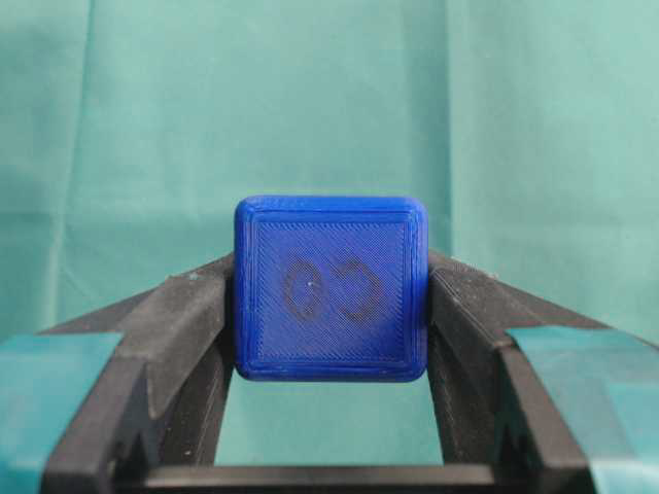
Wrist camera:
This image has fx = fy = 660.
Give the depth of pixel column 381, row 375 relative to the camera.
I'd say 5.5 inches.
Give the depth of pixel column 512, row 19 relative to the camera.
I'd say 17.1 inches.
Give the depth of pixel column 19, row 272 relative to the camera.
I'd say 15.8 inches.
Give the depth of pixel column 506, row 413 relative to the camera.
I'd say 3.9 inches.
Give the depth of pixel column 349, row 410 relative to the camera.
I'd say 15.3 inches.
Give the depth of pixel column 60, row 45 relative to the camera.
I'd say 16.9 inches.
